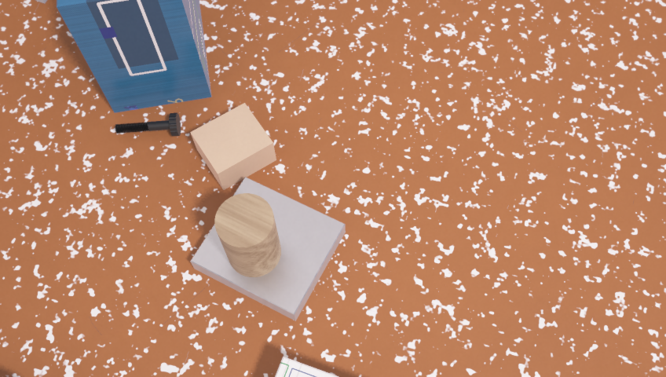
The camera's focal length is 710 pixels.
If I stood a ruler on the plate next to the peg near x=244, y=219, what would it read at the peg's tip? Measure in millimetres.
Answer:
around 44 millimetres
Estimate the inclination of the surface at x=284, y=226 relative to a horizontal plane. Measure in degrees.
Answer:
around 0°
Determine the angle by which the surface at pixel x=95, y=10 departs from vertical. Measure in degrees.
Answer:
around 0°
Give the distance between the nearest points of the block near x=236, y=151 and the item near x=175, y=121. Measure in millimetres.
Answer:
around 13 millimetres
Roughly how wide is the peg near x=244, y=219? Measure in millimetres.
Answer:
around 30 millimetres
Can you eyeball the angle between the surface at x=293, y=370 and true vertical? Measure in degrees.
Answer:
around 90°
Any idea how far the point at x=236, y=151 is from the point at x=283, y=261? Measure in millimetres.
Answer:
around 71 millimetres
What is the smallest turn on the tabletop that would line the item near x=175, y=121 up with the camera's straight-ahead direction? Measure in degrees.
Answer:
around 88°
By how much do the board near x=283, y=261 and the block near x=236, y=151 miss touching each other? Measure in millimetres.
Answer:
around 6 millimetres
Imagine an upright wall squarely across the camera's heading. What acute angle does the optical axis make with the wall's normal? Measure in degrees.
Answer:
around 64°
